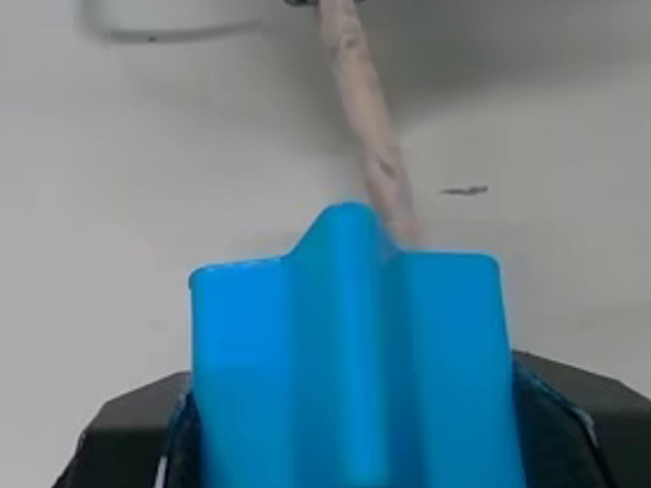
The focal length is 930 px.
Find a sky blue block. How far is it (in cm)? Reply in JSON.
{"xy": [352, 364], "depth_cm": 7.9}
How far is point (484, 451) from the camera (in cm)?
8.3
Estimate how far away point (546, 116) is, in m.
0.118
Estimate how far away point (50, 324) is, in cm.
11.1
